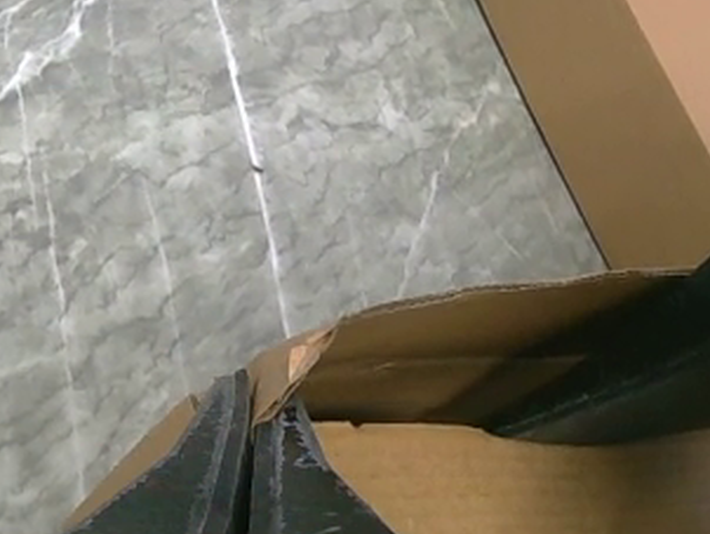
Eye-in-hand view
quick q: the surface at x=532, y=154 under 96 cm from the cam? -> yes
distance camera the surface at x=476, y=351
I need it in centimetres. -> around 18.7 cm
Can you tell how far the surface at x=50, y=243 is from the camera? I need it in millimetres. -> around 264 mm
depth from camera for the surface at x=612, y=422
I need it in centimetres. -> around 19.1 cm
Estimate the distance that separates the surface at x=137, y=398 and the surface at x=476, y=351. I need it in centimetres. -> around 11.3 cm
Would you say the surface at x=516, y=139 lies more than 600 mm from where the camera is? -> no
